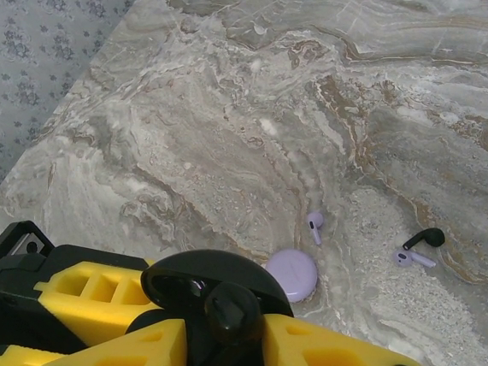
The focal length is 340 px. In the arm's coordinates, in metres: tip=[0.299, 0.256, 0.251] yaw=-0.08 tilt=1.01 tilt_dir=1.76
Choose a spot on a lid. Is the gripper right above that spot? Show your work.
Lid: pixel (202, 274)
Going straight down, the gripper lands at: (223, 331)
Gap right in the picture ~ -0.001 m
Gap up in the picture ~ 0.013 m
Picture right, in the arm's axes = (cos(yaw), sin(yaw)) = (cos(-0.08), sin(-0.08)) = (0.997, -0.080)
Picture up, in the arm's axes = (-sin(yaw), cos(yaw)) = (0.080, 0.997)
Move = gap right * picture right + gap up * picture up = -0.001 * (0.997, -0.080) + 0.013 * (0.080, 0.997) = (0.000, 0.013) m
New position = tip + move = (0.299, 0.256) + (0.000, 0.013) = (0.299, 0.269) m
Length of the move = sqrt(0.000**2 + 0.013**2) = 0.013 m
Lined up (within 0.02 m)? 0.013 < 0.02, so yes
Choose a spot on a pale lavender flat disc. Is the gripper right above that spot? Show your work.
Pale lavender flat disc: pixel (293, 274)
Going straight down, the gripper lands at: (223, 331)
Gap right in the picture ~ -0.017 m, after correcting for the viewing angle (in raw pixels, the point is right of the landing spot)
Gap up in the picture ~ 0.077 m
Picture right, in the arm's axes = (cos(yaw), sin(yaw)) = (cos(-0.08), sin(-0.08)) = (0.997, -0.080)
Picture up, in the arm's axes = (-sin(yaw), cos(yaw)) = (0.080, 0.997)
Move = gap right * picture right + gap up * picture up = -0.017 * (0.997, -0.080) + 0.077 * (0.080, 0.997) = (-0.011, 0.078) m
New position = tip + move = (0.299, 0.256) + (-0.011, 0.078) = (0.288, 0.334) m
Length of the move = sqrt((-0.011)**2 + 0.078**2) = 0.079 m
Lined up (within 0.02 m)? 0.079 >= 0.02, so no
